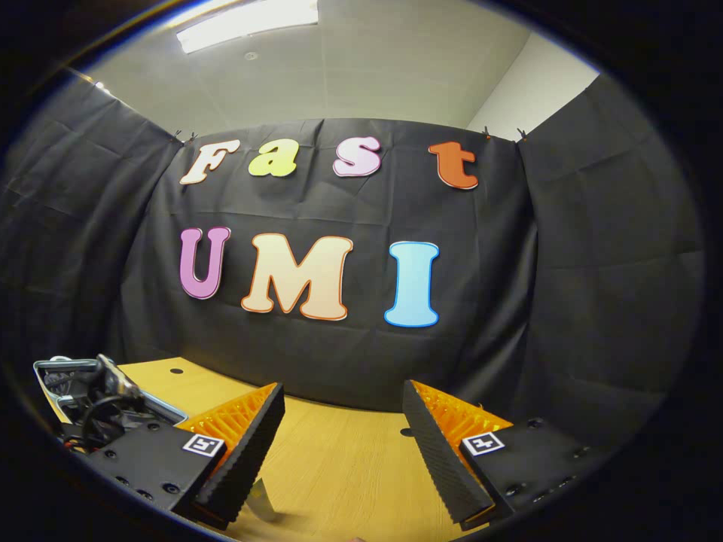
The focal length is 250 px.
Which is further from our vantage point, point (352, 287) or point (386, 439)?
point (352, 287)

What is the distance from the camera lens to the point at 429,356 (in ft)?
2.329

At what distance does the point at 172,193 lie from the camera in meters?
0.875

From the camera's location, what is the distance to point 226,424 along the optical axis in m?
0.081

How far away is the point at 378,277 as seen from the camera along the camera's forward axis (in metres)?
0.775

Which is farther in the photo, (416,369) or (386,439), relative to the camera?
(416,369)

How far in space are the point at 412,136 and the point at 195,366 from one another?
1431mm

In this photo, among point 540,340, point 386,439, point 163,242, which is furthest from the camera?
point 163,242

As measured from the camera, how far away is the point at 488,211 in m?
0.816

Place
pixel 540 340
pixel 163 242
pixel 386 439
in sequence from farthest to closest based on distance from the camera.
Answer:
pixel 163 242
pixel 540 340
pixel 386 439

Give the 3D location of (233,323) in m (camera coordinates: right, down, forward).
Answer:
(-0.453, 0.210, 0.747)

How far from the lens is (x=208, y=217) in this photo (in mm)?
828

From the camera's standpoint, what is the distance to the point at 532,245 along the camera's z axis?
774 millimetres

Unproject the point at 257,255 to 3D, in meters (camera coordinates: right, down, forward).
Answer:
(-0.364, -0.064, 0.791)

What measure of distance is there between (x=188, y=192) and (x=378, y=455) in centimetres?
135.8

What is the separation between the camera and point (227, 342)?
73.6 cm

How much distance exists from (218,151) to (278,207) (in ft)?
2.001

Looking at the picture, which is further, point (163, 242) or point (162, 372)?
point (163, 242)

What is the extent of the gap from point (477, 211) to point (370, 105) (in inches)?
73.22

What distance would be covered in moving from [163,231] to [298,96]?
1935mm

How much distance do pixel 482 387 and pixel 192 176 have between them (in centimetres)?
165.7

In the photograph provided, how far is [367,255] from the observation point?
0.795 metres

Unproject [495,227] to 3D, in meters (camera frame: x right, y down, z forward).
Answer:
(0.504, -0.186, 0.794)
